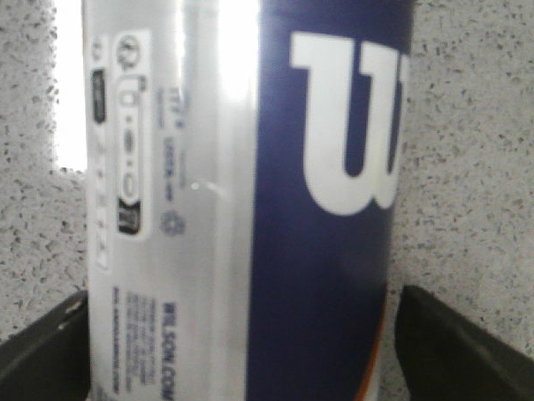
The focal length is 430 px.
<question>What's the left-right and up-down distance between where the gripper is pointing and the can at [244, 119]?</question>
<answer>left 0.3 cm, up 6.0 cm</answer>
